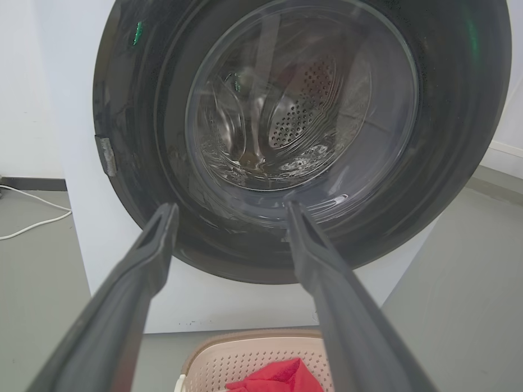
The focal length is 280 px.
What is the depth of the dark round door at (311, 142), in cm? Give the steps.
True size ≈ 50.0 cm
Edges: (96, 142), (489, 142)
Apparent size = 489 - 96 = 393 px
Depth = focal length × true size / apparent size = 280 × 50.0 / 393 = 35.6 cm
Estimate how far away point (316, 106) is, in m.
0.416
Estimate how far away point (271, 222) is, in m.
0.444
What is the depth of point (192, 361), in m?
0.427
